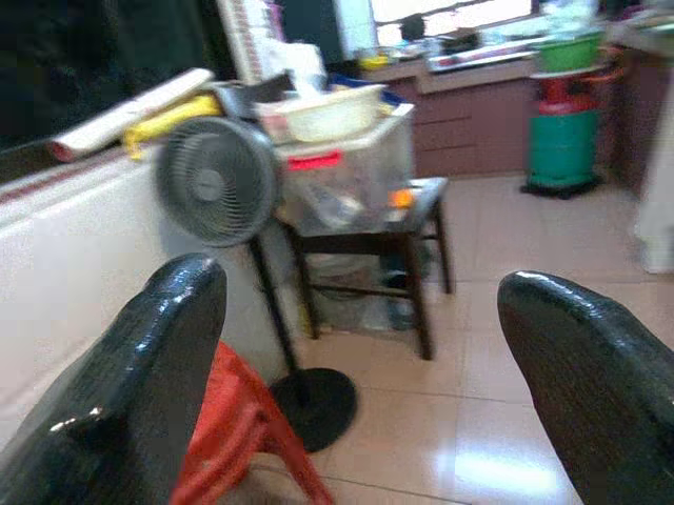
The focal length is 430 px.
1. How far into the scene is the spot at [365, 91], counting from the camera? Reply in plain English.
Maybe 0.966 m.
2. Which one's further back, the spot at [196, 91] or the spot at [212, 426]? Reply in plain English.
The spot at [196, 91] is deeper.
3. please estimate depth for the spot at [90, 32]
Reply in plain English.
It's 0.848 m away.
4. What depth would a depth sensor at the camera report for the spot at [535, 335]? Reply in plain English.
Around 0.087 m.
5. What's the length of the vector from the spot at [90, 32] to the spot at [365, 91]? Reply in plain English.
About 0.571 m.
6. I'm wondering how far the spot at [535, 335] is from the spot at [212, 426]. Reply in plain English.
roughly 0.562 m
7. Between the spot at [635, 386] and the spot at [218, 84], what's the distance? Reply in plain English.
Straight line: 1.141 m.
